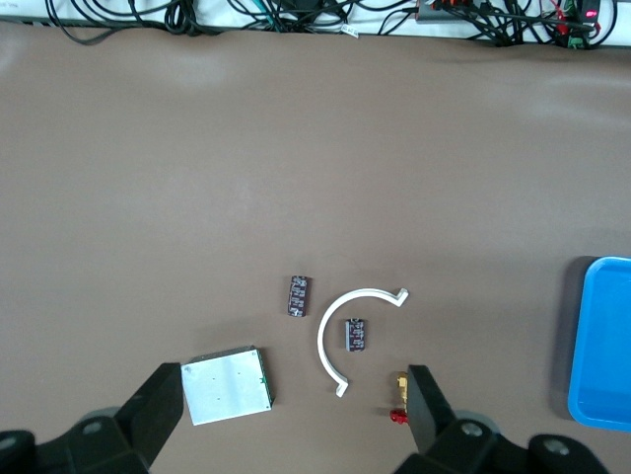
The point at column 265, row 436 appears at a camera distance of 63.7 centimetres.
The straight-line distance between the point at column 107, row 101 and the point at column 23, row 394 is 52.3 centimetres.
The camera's distance to the point at column 419, row 160 comes out to 61.2 centimetres.
